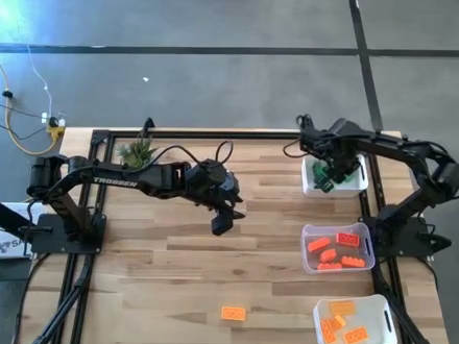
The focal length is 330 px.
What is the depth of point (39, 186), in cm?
66.8
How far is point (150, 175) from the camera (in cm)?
74.1
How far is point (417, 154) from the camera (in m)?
0.675
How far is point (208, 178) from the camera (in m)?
0.738
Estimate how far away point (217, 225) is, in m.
0.818
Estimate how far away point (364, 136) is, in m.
0.762
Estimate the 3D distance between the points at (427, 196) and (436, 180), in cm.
5.1
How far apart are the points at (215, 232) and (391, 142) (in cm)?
45.3
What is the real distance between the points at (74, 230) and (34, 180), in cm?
27.2
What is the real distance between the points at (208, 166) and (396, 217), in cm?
51.9
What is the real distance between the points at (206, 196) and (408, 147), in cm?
46.1
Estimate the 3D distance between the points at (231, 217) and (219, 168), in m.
0.132
